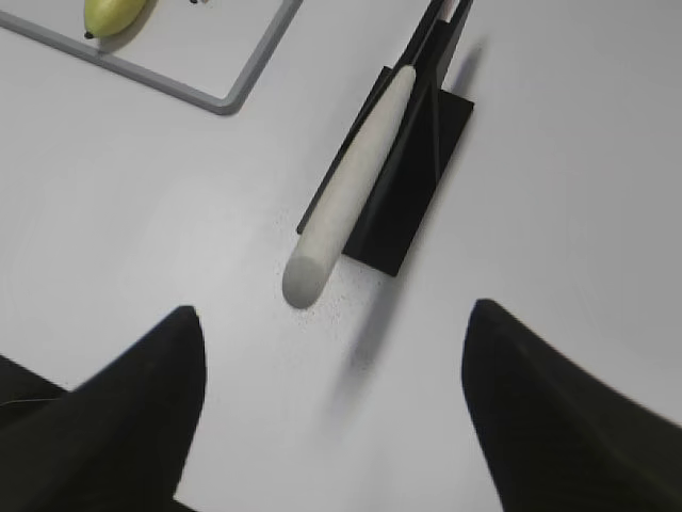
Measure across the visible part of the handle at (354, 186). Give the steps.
Physical size ≈ 1.9 cm
Endpoints: (333, 176), (369, 194)
Size in the image = √((369 - 333)² + (194 - 176)²) = 40 px
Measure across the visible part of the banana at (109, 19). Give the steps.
Physical size ≈ 3.6 cm
Endpoints: (84, 19), (134, 19)
Size in the image = 134 - 84 = 50 px
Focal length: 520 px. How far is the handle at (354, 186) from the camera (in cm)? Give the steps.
Distance = focal length × physical size / size in the image = 520 × 1.9 / 40 = 24.7 cm
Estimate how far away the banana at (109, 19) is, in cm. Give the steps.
Distance = focal length × physical size / size in the image = 520 × 3.6 / 50 = 37.4 cm
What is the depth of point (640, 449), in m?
0.066
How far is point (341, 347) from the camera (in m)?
0.353
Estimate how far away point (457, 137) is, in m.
0.402
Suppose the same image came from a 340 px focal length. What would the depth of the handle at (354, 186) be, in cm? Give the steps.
Distance = focal length × physical size / size in the image = 340 × 1.9 / 40 = 16.1 cm
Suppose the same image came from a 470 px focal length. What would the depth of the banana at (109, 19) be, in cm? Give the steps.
Distance = focal length × physical size / size in the image = 470 × 3.6 / 50 = 33.8 cm
